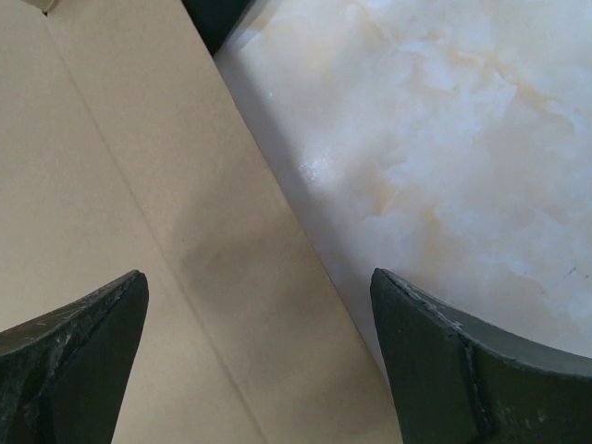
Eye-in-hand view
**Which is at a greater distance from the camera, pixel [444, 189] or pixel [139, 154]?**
pixel [139, 154]

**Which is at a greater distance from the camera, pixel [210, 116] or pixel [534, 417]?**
pixel [210, 116]

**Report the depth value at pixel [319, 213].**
roughly 155 millimeters

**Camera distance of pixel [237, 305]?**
roughly 168 millimeters

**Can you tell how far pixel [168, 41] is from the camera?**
roughly 159 millimeters

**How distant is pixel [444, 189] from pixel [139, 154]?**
roughly 125 millimeters

